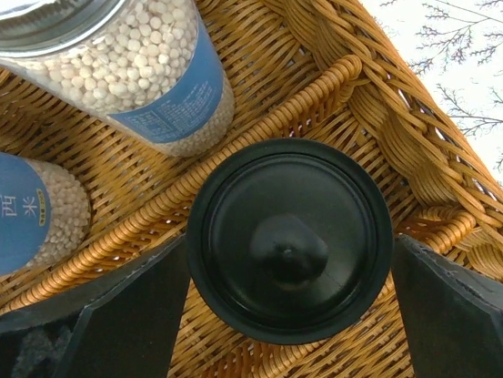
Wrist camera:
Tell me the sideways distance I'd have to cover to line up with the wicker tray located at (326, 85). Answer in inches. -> right: 0.6
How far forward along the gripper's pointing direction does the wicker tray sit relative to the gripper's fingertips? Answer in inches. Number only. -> 2.6
